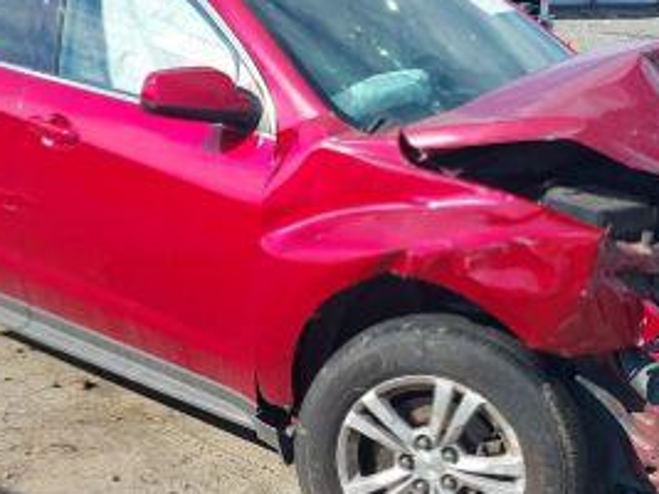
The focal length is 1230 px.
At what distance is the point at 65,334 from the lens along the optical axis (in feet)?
14.6

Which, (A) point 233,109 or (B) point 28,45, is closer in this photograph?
(A) point 233,109

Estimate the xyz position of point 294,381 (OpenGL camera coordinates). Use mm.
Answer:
(-111, -424, -3888)

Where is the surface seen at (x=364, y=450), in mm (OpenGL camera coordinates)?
(103, -623, -3789)

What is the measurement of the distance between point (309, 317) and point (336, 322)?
0.50 feet

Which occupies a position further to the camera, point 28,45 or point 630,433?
point 28,45

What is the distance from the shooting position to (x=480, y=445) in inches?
142

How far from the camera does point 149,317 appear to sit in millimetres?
4108

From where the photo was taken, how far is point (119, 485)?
4195mm

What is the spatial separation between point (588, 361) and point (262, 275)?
0.99m

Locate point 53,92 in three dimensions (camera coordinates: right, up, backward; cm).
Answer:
(-97, 54, -426)

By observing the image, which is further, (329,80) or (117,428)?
(117,428)

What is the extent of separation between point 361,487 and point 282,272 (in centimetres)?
68

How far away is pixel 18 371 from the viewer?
510 centimetres

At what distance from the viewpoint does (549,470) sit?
344 cm

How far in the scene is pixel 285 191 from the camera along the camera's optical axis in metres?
3.70

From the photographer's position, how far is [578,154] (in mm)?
3510

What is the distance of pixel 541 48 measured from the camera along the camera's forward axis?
16.0 ft

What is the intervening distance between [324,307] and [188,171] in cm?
62

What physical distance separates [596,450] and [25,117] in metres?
2.23

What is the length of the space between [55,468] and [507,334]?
5.65ft
